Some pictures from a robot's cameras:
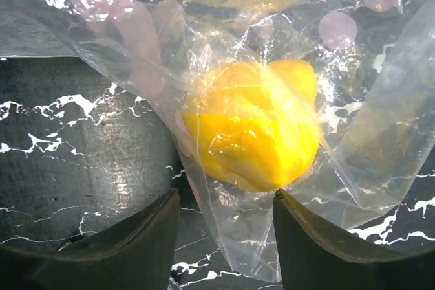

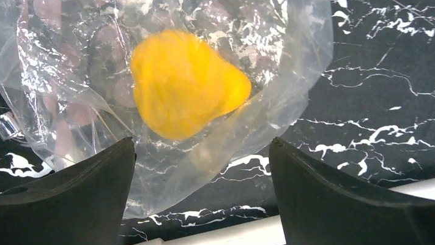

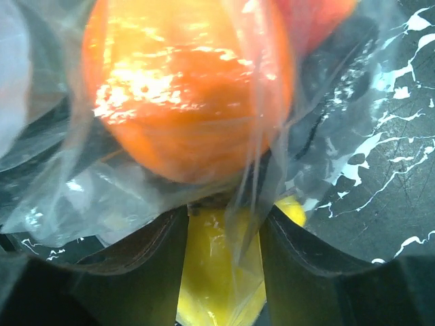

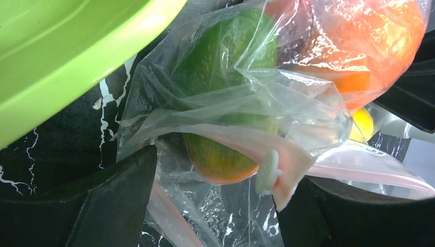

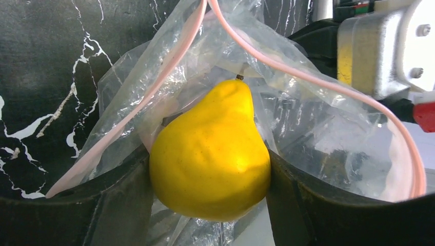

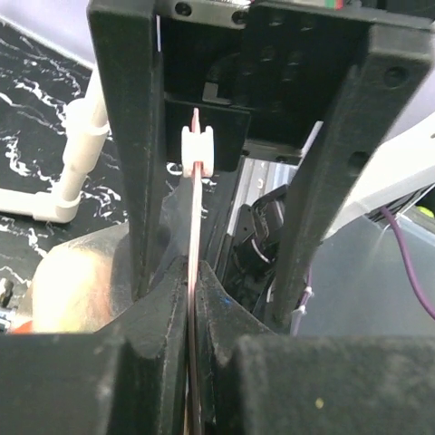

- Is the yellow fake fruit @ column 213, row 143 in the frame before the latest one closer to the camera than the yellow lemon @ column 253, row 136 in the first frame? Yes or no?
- Yes
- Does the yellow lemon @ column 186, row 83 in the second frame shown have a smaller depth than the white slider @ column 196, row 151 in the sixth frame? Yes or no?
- No
